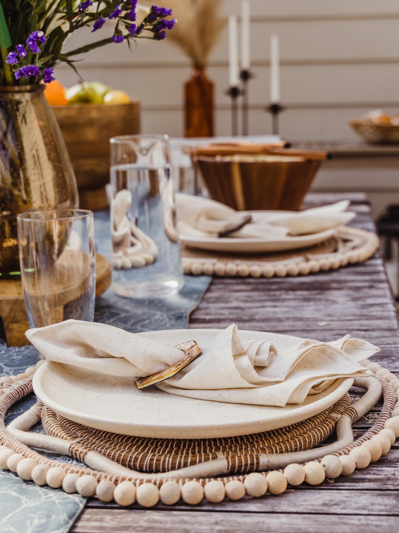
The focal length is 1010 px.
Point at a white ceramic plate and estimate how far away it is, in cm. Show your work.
Location: (166, 406)
Edge pixels: (36, 393), (339, 398)
Apparent span = sqrt((339 - 36)^2 + (398 - 393)^2) = 303 px
Physical span: about 28.8 cm
Depth = focal length * physical span / apparent span = 1010 * 28.8 / 303 = 96.0 cm
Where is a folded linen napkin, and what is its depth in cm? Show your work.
Location: (209, 368)
Edge pixels: (29, 339), (369, 373)
Apparent span = sqrt((369 - 29)^2 + (373 - 339)^2) = 342 px
Physical span: about 33.6 cm
Depth = focal length * physical span / apparent span = 1010 * 33.6 / 342 = 99.2 cm
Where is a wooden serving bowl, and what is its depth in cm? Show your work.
Location: (259, 178)
Edge pixels: (202, 179), (313, 177)
Apparent span = sqrt((313 - 202)^2 + (179 - 177)^2) = 111 px
Physical span: about 19.2 cm
Depth = focal length * physical span / apparent span = 1010 * 19.2 / 111 = 174.7 cm
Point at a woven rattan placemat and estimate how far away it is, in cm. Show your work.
Location: (285, 260)
Edge pixels: (185, 268), (377, 247)
Apparent span = sqrt((377 - 185)^2 + (268 - 247)^2) = 193 px
Physical span: about 29.3 cm
Depth = focal length * physical span / apparent span = 1010 * 29.3 / 193 = 153.3 cm
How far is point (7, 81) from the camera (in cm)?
124.3
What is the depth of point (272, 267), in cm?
147.2
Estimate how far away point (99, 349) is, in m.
1.010
